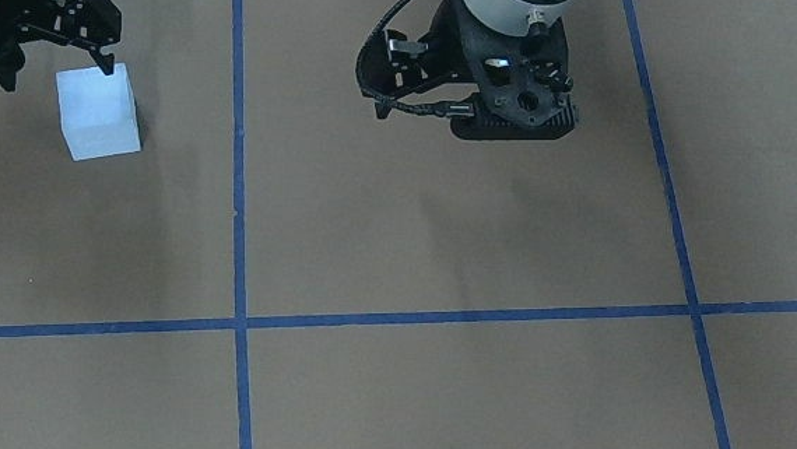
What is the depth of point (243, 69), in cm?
94.2
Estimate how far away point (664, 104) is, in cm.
94.9
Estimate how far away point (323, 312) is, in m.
0.843
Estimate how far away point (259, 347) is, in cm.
82.8
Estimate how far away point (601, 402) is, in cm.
81.8
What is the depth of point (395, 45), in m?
0.716
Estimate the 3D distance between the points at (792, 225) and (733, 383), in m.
0.167
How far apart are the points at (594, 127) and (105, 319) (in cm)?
49.2
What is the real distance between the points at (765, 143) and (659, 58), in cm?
13.1
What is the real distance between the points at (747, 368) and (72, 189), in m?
0.620
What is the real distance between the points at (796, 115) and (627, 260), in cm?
24.7
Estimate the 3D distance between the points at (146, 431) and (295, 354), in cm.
13.9
